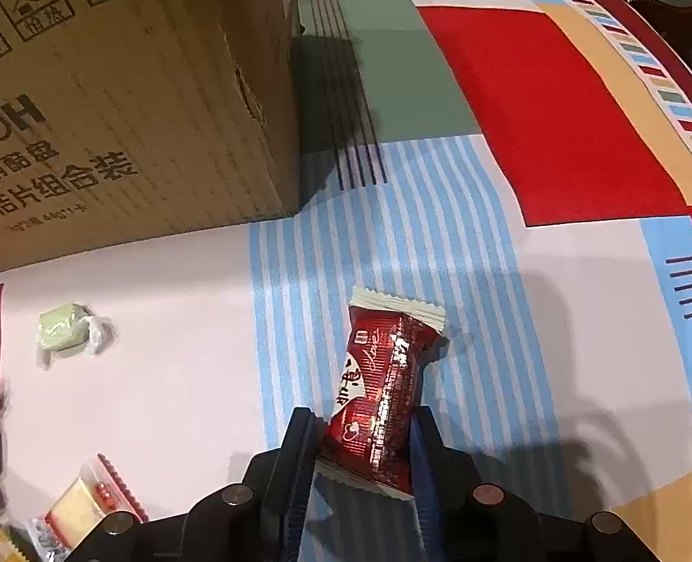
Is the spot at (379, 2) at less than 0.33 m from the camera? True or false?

True

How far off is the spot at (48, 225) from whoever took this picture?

0.136 m

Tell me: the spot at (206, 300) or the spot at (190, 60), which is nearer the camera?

The spot at (190, 60)

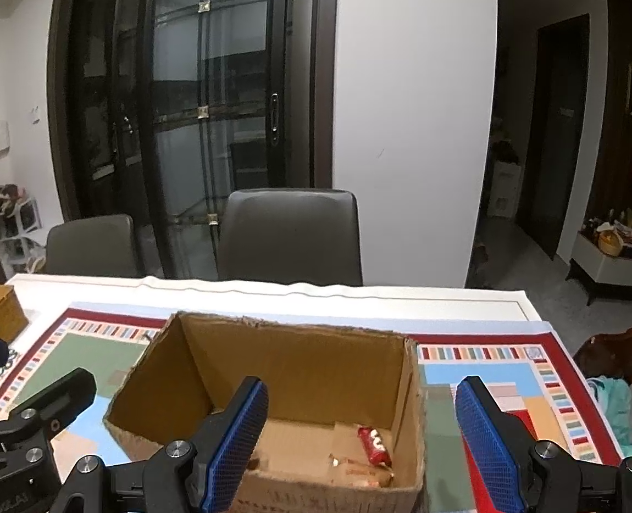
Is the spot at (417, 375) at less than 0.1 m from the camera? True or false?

False

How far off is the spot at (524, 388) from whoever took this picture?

0.382 m

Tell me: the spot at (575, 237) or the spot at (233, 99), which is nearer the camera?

The spot at (233, 99)

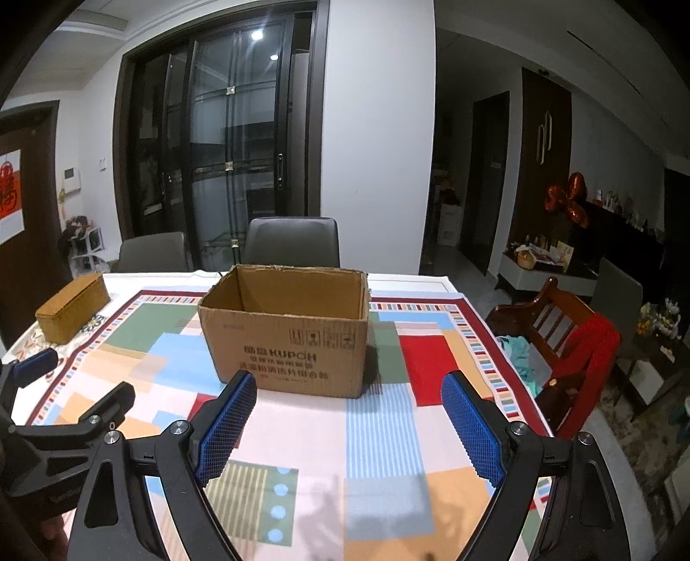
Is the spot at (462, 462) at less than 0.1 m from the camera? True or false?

False

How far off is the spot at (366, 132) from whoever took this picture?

1.209 m

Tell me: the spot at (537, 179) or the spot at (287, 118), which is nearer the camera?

The spot at (287, 118)

